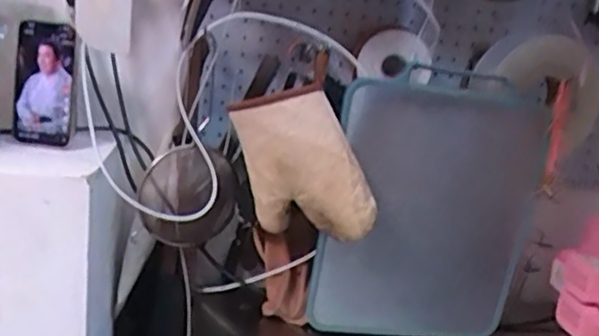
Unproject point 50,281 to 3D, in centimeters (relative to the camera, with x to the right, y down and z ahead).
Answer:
(-30.0, 13.6, 76.9)

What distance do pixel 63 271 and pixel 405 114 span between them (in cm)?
46.9

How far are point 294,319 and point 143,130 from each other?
0.367 m

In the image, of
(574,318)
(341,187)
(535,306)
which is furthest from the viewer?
(535,306)

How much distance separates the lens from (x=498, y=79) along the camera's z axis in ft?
2.781

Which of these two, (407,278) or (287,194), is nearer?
(287,194)

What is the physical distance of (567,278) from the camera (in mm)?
893

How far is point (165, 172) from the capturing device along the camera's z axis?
0.919 meters

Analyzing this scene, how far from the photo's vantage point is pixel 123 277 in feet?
3.080

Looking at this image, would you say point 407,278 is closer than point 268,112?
No

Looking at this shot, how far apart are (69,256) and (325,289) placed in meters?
0.374

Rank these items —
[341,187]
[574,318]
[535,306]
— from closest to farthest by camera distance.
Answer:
[341,187] → [574,318] → [535,306]

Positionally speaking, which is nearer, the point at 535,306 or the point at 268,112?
the point at 268,112

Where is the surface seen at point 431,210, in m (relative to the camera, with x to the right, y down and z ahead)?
(0.178, 0.057, 0.863)

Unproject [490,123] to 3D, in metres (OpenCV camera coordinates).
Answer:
(0.241, -0.056, 0.808)

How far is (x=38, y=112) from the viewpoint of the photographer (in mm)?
847

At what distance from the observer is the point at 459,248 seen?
86.0 centimetres

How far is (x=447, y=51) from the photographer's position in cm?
102.8

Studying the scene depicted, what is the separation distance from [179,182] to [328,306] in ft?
0.944

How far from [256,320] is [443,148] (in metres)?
0.373

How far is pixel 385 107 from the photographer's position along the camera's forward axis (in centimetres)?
83.8

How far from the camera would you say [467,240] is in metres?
0.853
